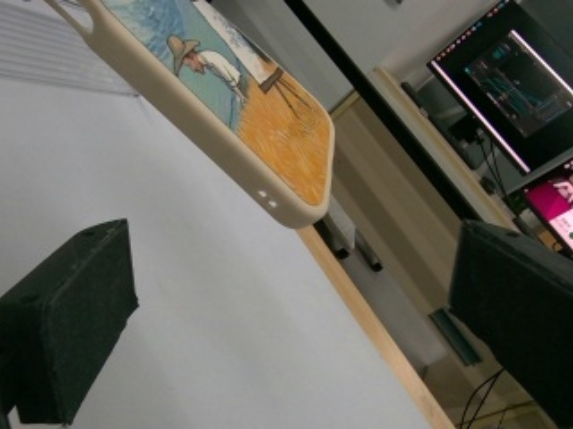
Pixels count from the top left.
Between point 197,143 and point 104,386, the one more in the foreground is point 197,143.
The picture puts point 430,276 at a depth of 1.42 metres.
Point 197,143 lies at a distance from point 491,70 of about 1.79 metres.
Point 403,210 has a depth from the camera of 1.43 metres.
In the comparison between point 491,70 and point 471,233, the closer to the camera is point 471,233.
